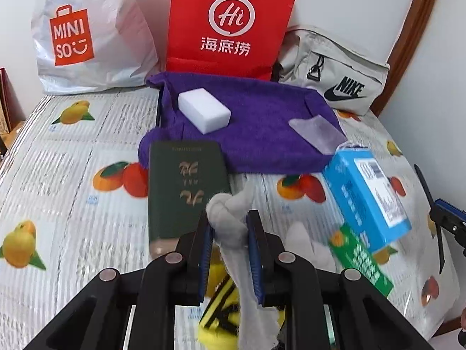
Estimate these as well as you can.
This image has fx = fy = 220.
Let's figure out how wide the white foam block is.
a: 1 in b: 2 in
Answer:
b
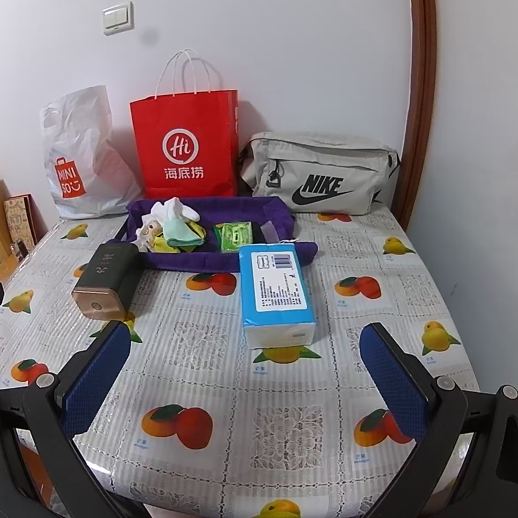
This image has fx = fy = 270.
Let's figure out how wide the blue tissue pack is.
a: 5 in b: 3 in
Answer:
b
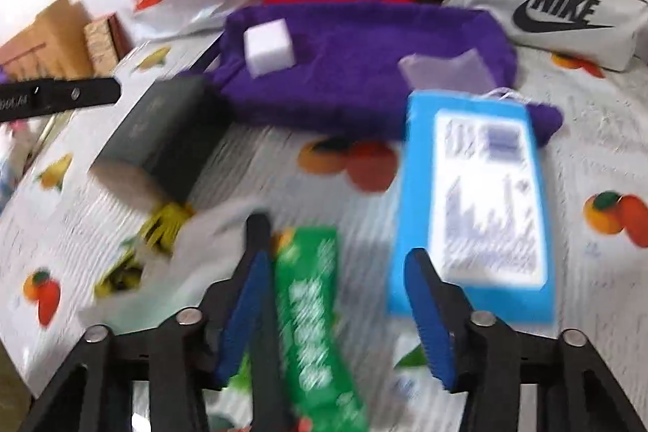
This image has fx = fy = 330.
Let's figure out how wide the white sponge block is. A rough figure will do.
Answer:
2 in
